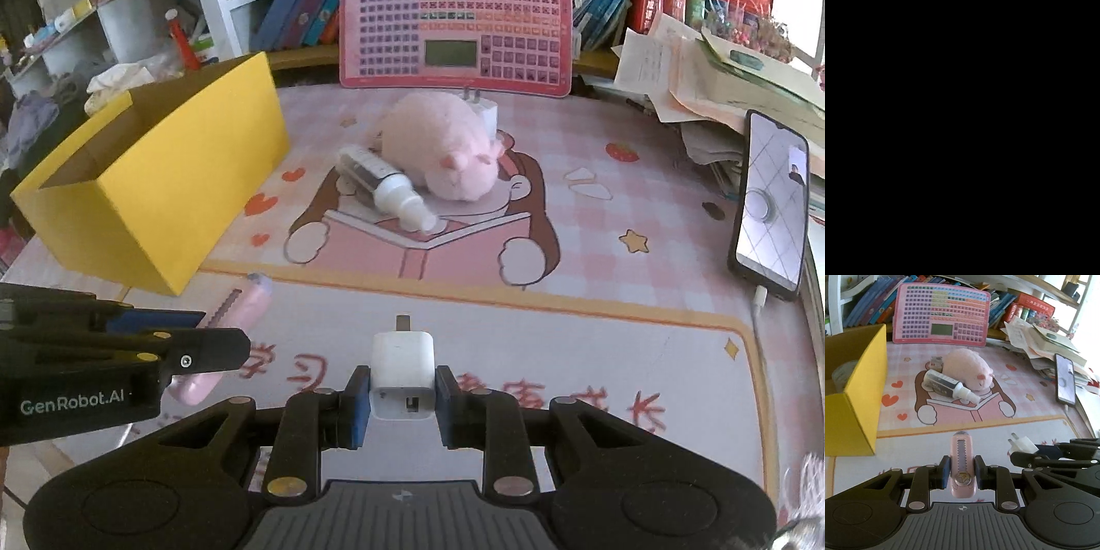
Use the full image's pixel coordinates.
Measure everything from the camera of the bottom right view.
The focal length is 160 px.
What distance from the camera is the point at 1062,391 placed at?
37.1 centimetres

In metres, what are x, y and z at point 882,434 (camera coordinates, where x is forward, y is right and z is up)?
(0.221, -0.124, -0.034)

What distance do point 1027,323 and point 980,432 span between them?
20.91 inches

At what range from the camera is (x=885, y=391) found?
11.31 inches

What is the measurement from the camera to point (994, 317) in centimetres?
54.3

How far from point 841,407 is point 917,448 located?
0.418 ft

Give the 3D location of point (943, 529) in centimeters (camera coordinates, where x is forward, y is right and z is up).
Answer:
(4.5, -0.7, -4.1)

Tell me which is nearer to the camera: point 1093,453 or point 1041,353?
point 1093,453

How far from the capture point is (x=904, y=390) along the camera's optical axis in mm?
299

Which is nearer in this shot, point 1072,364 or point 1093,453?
point 1093,453

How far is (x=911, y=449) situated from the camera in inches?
8.51

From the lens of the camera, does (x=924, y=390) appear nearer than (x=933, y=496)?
No

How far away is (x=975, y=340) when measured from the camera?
0.50 metres

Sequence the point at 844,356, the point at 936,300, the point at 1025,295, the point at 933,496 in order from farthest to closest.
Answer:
1. the point at 1025,295
2. the point at 936,300
3. the point at 844,356
4. the point at 933,496

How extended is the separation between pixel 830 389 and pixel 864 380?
0.20 m

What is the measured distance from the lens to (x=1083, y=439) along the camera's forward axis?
0.16 metres

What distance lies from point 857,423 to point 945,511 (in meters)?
0.14

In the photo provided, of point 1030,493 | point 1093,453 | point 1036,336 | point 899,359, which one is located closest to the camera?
point 1030,493

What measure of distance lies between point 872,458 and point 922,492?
0.17 m

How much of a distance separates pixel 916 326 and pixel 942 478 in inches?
18.80

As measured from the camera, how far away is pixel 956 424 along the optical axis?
264 millimetres

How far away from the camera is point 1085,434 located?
32.5 centimetres

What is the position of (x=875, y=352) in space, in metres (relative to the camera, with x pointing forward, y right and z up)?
(0.208, -0.135, 0.095)
